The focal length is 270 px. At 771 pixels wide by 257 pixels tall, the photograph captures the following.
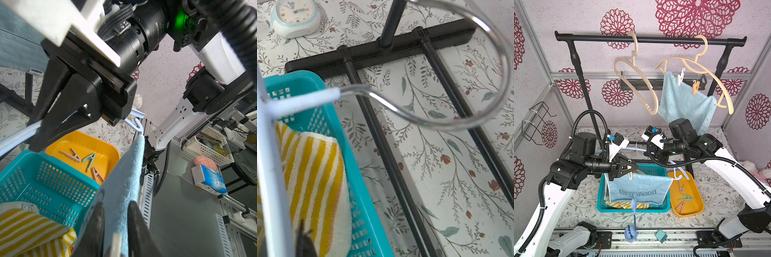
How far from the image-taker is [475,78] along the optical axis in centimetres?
60.0

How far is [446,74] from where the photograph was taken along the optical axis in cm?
55.7

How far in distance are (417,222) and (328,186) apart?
14.5 centimetres

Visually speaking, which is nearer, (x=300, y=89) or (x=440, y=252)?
(x=300, y=89)

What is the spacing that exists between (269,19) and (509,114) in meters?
0.498

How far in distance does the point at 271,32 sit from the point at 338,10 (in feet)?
0.533

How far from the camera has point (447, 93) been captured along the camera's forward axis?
55.6 centimetres

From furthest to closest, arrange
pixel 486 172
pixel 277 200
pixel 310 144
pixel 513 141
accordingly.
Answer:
pixel 513 141, pixel 486 172, pixel 310 144, pixel 277 200

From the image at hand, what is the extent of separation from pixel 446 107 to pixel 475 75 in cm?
9.8

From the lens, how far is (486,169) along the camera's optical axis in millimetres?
527

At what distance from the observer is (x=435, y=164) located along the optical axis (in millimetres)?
510

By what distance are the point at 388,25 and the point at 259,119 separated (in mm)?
446

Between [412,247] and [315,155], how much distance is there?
0.694 feet

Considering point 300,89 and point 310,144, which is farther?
point 300,89

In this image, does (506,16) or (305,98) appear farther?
(506,16)

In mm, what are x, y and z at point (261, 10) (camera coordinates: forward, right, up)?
(550, -276, 253)

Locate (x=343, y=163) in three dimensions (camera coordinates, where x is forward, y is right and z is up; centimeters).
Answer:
(35.7, -5.5, -4.2)

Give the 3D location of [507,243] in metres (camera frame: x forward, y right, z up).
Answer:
(0.489, 0.158, -0.149)

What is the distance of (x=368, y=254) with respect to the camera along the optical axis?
0.353m

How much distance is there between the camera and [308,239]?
0.091 meters

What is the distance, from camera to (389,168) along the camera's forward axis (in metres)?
0.450

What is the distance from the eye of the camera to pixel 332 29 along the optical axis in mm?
575

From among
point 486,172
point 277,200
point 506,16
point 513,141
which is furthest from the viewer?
point 506,16
